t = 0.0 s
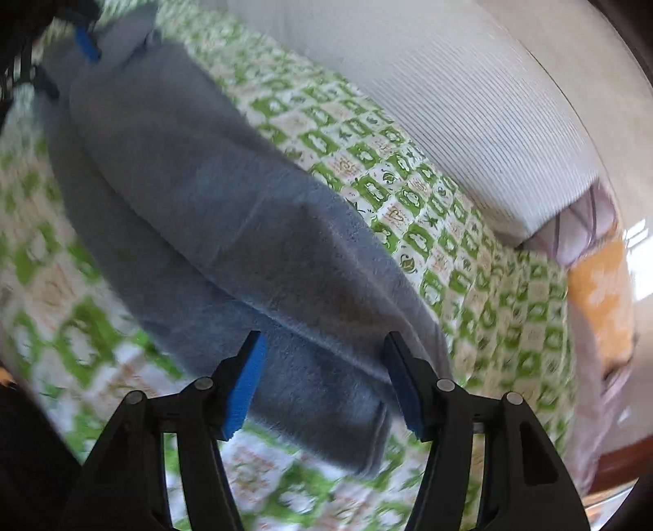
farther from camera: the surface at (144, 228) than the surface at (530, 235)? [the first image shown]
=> no
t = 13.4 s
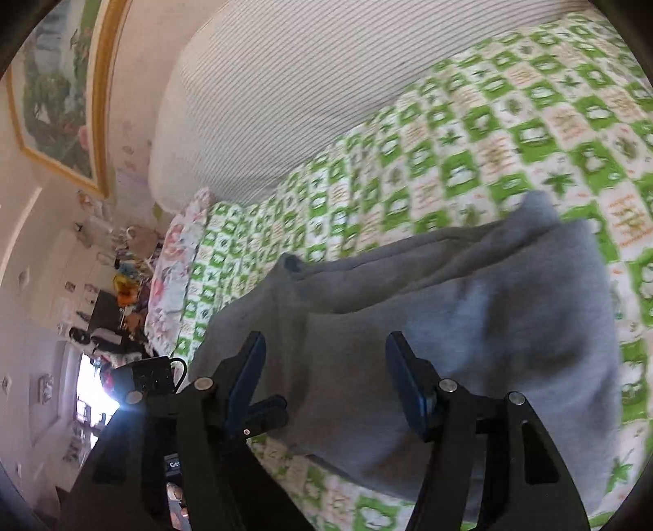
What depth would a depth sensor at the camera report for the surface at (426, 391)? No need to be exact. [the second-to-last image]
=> around 3 inches
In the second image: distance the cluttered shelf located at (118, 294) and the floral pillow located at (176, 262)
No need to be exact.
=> around 87 inches
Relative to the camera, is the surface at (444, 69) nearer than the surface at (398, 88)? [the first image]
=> yes
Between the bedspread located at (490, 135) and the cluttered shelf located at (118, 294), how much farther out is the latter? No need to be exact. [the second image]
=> around 69 inches
